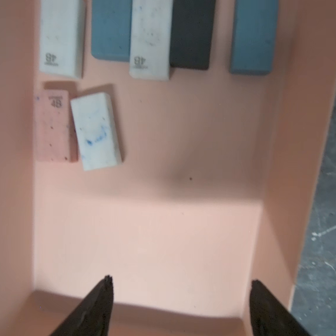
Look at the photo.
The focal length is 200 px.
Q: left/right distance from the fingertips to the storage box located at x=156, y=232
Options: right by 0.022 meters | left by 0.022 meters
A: left by 0.022 meters
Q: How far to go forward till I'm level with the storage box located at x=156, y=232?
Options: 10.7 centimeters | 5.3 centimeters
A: 5.3 centimeters
